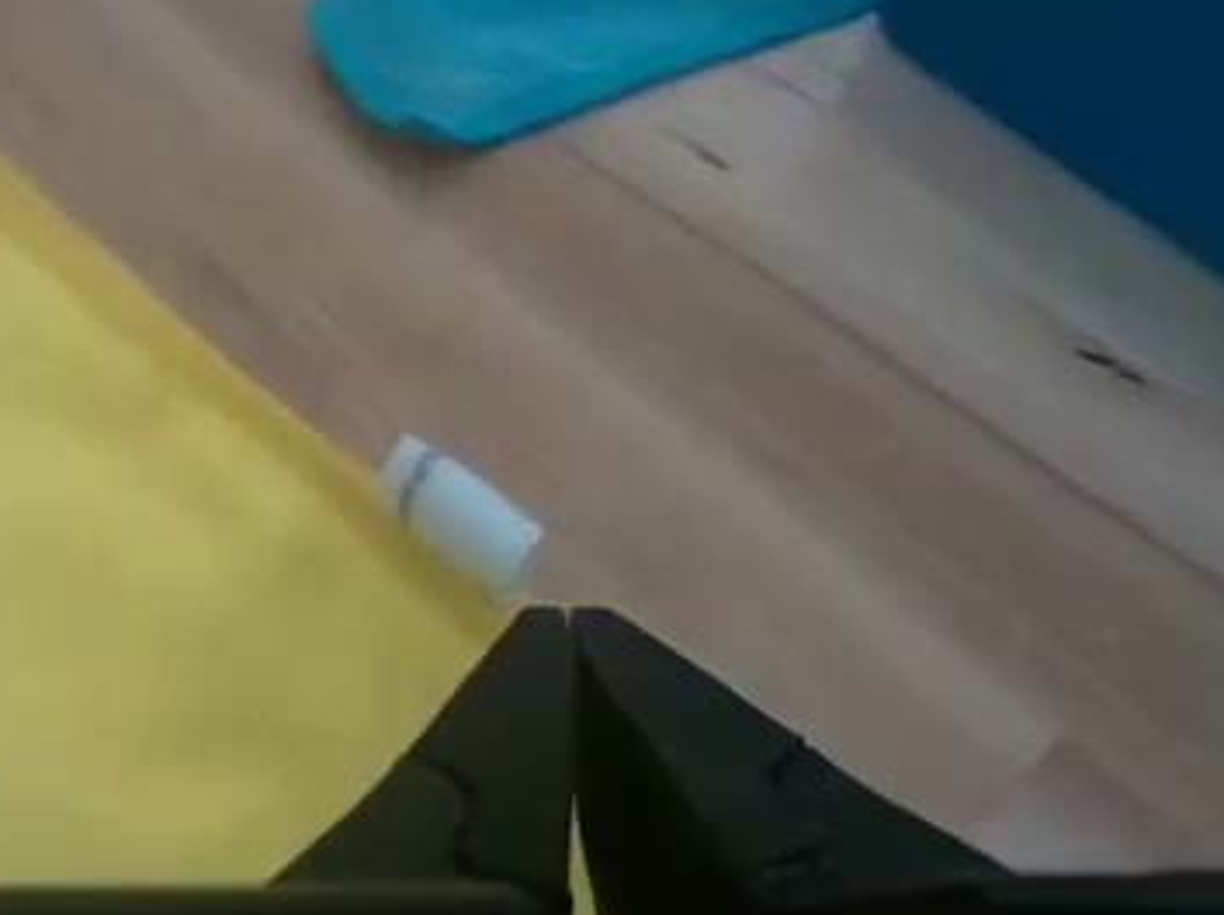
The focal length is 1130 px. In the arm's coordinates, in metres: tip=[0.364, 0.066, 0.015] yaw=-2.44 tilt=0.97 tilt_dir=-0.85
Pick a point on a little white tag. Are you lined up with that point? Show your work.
Little white tag: at (462, 511)
Spot straight below the gripper: (553, 774)
Offset right in the picture ≈ -0.011 m
Offset up in the picture ≈ 0.035 m
Picture right, in the arm's axes = (cos(yaw), sin(yaw)) = (cos(-2.44), sin(-2.44)) = (-0.764, -0.645)
Picture up, in the arm's axes = (-sin(yaw), cos(yaw)) = (0.645, -0.764)
Move = offset right · picture right + offset up · picture up = -0.011 · (-0.764, -0.645) + 0.035 · (0.645, -0.764) = (0.031, -0.020) m
New position = tip + move = (0.364, 0.066) + (0.031, -0.020) = (0.395, 0.046) m
Distance to move = √(0.031² + (-0.020)²) = 0.037 m
Lined up (within 0.02 m)? 0.037 ≥ 0.02, so no
